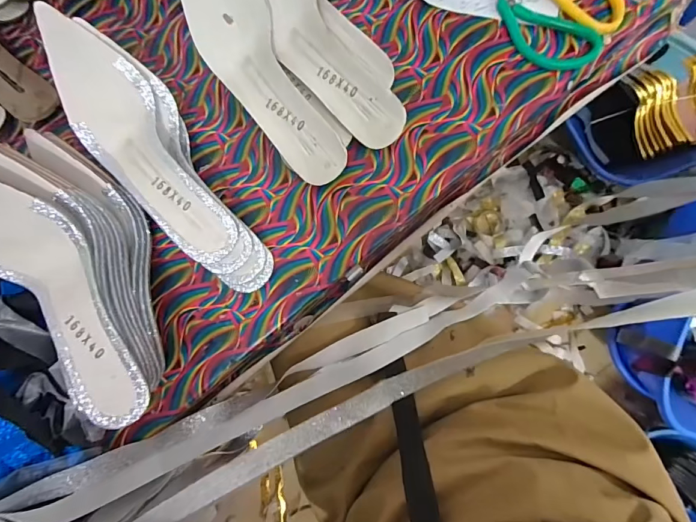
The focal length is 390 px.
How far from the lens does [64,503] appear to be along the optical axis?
0.339 metres

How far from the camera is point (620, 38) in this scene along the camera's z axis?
392mm

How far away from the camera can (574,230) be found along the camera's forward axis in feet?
3.415

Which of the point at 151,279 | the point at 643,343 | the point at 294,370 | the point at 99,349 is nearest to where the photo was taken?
the point at 99,349

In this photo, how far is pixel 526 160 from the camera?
40.73 inches

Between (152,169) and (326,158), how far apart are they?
0.540 ft

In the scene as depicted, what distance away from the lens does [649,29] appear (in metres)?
0.451

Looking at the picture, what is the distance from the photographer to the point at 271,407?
443 mm

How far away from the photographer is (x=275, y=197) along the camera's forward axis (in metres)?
0.396

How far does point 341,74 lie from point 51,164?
0.289m

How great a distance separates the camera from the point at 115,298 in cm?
33.0

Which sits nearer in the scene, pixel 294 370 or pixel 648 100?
pixel 294 370

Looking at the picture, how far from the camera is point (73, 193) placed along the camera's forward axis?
338 mm

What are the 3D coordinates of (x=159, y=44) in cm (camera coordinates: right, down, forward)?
(-21.7, -25.0, 42.4)

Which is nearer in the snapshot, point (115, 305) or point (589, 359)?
point (115, 305)

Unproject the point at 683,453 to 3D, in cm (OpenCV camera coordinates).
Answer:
(69.6, 39.9, 86.7)

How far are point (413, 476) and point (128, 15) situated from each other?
1.912 ft

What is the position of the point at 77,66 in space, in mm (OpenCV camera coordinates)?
(-244, -175, 329)

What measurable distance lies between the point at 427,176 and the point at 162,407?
13.86 inches

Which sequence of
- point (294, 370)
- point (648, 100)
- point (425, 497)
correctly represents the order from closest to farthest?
point (425, 497)
point (294, 370)
point (648, 100)

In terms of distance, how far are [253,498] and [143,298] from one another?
0.908 m

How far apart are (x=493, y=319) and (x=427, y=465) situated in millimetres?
740

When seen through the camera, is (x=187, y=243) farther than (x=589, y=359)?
No
